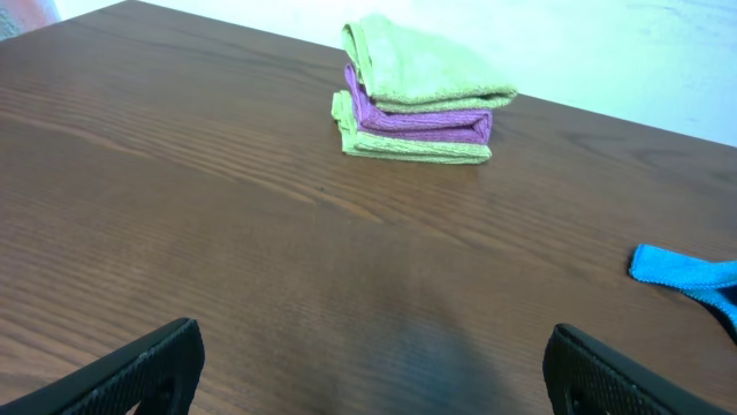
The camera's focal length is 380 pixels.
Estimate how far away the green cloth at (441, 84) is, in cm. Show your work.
Actual size ~ 16.6 cm
Endpoints: (344, 49), (503, 106)
Size in pixels = sqrt((503 - 344)**2 + (106 - 49)**2) = 169 px
Depth = focal length * actual size / size in pixels = 380 * 16.6 / 169 = 37.3 cm
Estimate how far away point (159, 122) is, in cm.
38.3
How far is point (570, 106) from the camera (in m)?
0.564
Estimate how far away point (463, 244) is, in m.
0.320
